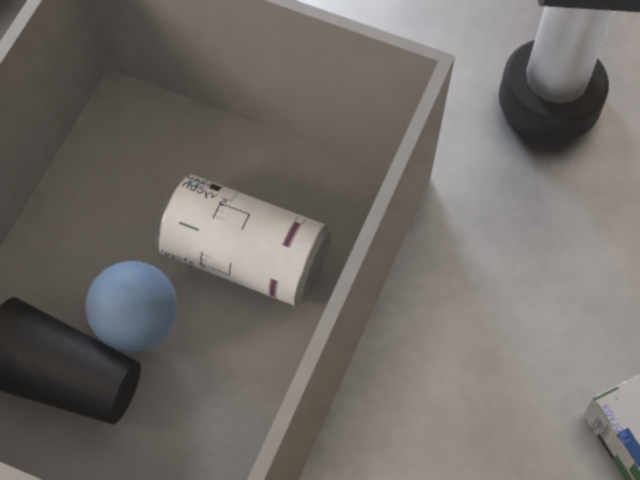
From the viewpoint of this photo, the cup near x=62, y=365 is 931 mm away.
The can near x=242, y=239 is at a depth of 982 mm.
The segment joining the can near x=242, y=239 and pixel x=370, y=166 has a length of 158 mm.
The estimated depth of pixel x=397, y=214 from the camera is 954 mm.
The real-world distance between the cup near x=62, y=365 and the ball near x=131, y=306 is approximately 64 mm.
